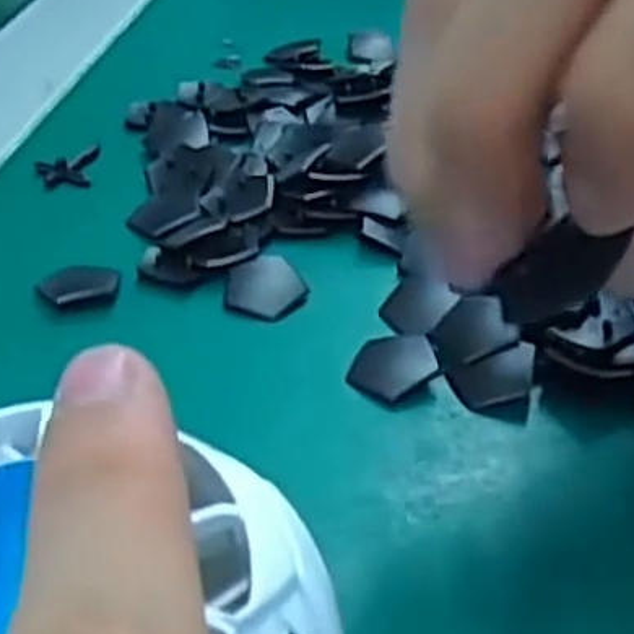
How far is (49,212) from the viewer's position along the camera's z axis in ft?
0.91

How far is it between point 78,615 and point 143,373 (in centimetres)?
3.5

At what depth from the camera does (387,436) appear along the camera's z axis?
0.21 meters

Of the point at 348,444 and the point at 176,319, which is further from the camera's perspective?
the point at 176,319

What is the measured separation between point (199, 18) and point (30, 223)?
5.35 inches

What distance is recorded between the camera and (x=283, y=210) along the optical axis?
10.61 inches

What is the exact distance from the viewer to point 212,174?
282 mm

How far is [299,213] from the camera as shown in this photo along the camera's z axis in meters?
0.27

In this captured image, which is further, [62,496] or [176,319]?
[176,319]

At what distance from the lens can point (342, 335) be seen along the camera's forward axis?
0.778 feet

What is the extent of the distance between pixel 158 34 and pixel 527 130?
0.847 ft

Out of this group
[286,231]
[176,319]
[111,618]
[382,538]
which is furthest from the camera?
[286,231]

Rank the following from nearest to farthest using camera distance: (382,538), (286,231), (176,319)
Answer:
(382,538) → (176,319) → (286,231)

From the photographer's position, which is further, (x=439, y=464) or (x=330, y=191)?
(x=330, y=191)

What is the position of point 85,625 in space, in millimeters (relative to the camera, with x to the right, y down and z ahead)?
(-19, 25, 86)

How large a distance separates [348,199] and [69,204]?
7.5 centimetres

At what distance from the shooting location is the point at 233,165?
11.33 inches

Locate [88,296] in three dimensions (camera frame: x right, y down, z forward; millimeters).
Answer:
(-52, -4, 239)

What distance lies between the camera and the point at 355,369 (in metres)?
0.23

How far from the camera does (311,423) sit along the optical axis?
0.718ft

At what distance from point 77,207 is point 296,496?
11.4cm

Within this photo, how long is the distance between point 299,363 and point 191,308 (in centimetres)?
3.1

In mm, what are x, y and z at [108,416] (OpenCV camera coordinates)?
(-21, 10, 106)
